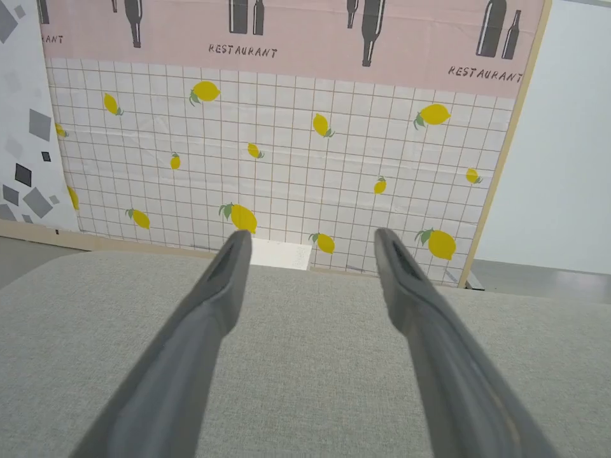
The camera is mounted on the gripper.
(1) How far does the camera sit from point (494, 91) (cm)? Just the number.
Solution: 68.6
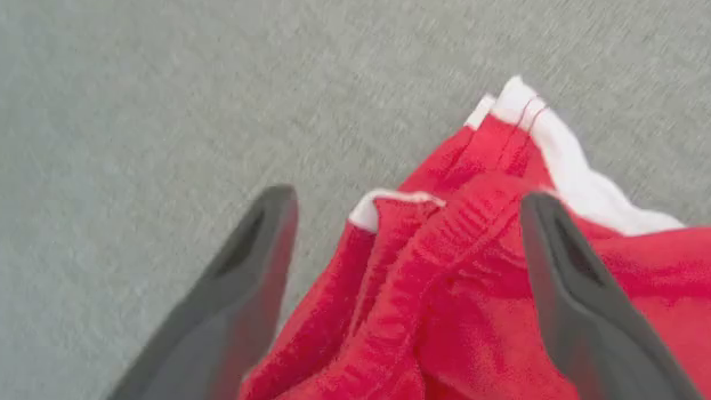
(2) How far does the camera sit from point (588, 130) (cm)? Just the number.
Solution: 19.7
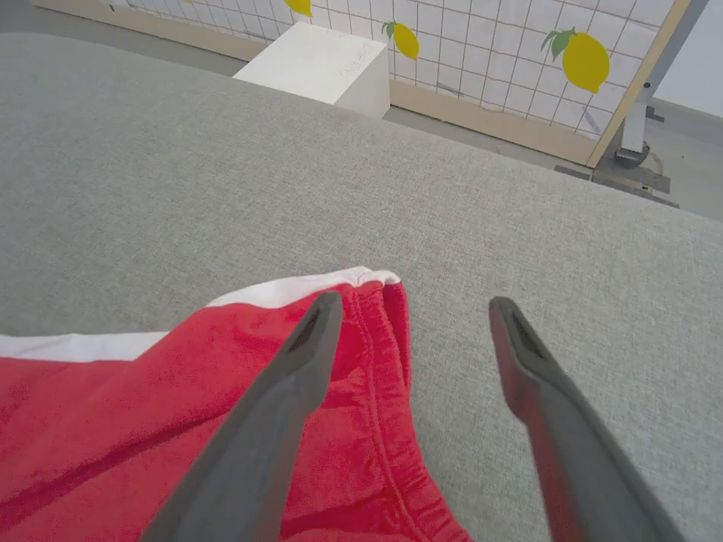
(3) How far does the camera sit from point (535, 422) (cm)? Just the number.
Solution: 7.4
